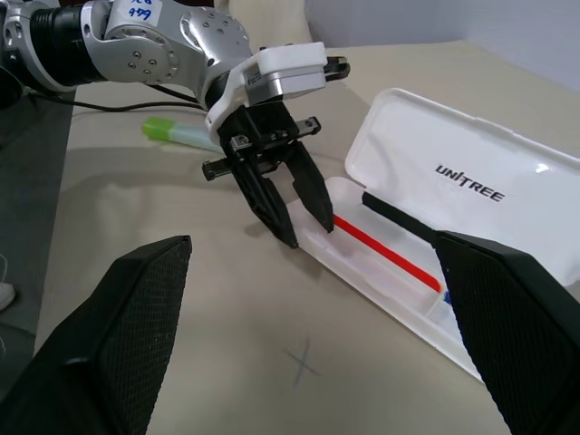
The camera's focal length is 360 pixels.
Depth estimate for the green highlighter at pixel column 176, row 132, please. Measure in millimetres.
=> about 381 millimetres
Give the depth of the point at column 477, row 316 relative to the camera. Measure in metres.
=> about 0.080 metres
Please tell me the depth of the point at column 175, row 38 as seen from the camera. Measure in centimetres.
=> about 25.1 centimetres
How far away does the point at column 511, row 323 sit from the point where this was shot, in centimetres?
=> about 6.8 centimetres
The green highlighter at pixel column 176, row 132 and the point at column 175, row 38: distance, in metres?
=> about 0.141 metres
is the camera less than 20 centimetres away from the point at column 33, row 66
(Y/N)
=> N
